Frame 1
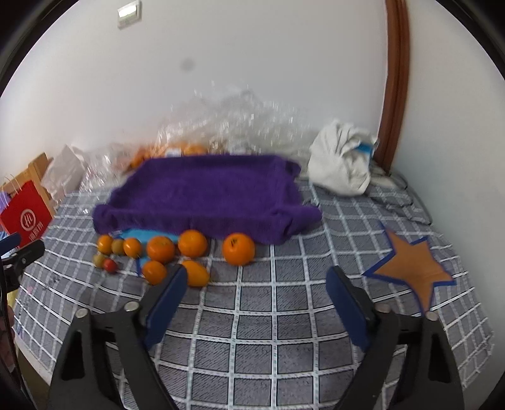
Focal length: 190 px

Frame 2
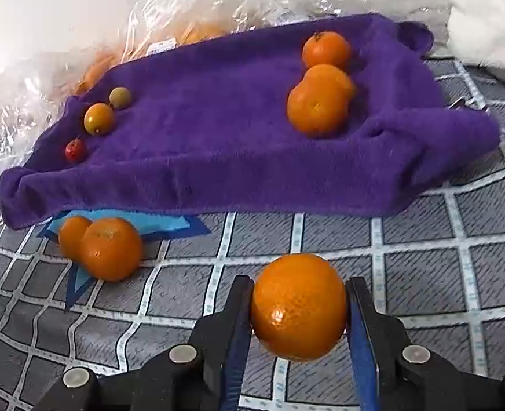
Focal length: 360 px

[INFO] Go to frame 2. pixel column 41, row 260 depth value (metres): 0.253
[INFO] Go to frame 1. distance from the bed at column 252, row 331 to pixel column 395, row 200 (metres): 0.391
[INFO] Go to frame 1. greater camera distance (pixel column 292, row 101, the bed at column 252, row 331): pixel column 292, row 101
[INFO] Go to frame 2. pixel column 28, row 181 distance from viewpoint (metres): 0.272
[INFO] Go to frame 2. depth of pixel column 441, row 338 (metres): 0.127
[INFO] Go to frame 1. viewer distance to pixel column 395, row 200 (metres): 0.353
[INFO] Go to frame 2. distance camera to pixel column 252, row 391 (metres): 0.140
